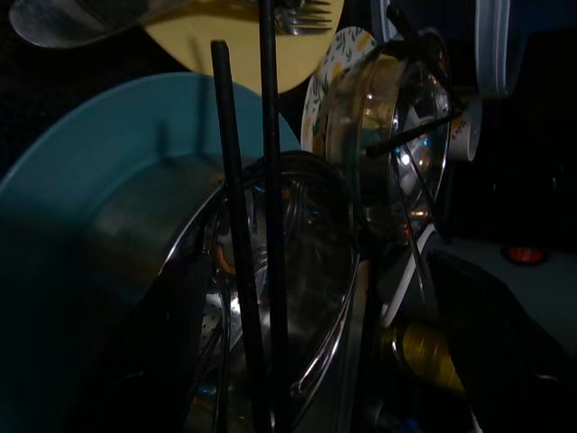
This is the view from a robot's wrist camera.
I'd like to know which is nearer the camera: the spot at pixel [343, 259] or the spot at pixel [381, 125].
spot at pixel [343, 259]
I'd like to know which is nearer the camera: the spot at pixel [387, 216] or the spot at pixel [168, 171].
spot at pixel [168, 171]
I'd like to know which is nearer the camera: the spot at pixel [399, 50] or the spot at pixel [416, 150].
spot at pixel [399, 50]
